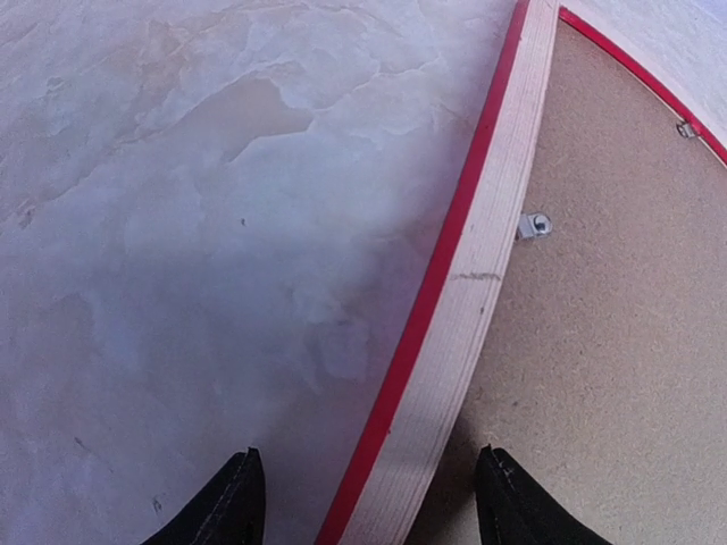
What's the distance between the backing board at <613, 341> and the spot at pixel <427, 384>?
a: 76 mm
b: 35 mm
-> a
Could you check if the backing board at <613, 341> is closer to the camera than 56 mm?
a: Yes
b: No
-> b
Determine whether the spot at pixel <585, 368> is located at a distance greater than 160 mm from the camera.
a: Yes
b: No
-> b
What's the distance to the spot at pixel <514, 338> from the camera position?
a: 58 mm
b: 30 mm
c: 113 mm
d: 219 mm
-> c
